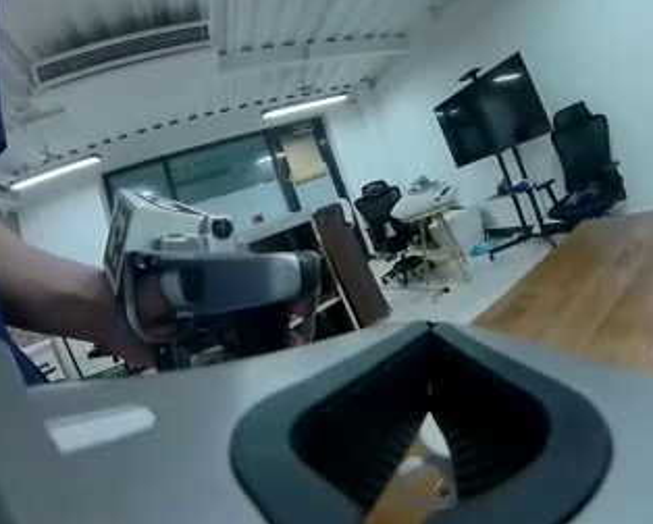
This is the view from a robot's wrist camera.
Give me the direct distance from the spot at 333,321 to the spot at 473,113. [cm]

213 centimetres.

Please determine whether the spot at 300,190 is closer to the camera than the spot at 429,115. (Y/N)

N.

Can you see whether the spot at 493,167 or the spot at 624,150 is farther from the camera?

The spot at 493,167.

